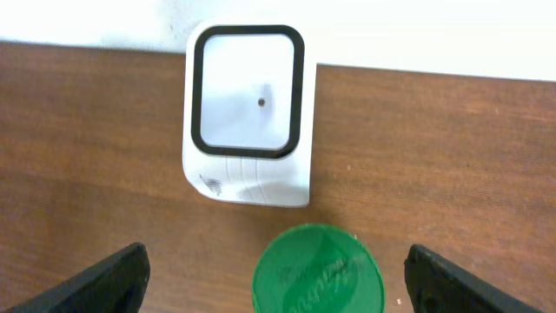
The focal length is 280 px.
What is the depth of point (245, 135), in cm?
18.5
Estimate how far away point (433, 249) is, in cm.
21.2
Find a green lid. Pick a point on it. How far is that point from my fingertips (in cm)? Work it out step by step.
Where the fingertips would meet: pixel (274, 259), depth ≈ 9.5 cm
Green lid: pixel (317, 274), depth ≈ 13.9 cm
Forward = object depth - fingertip depth = 13.9 - 9.5 = 4.4 cm
Right of the fingertips ≈ 2.1 cm
Down from the fingertips ≈ 2.4 cm
Straight-line distance = sqrt(forward^2 + right^2 + down^2) = sqrt(4.4^2 + 2.1^2 + 2.4^2) = 5.4 cm
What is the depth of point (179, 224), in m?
0.246
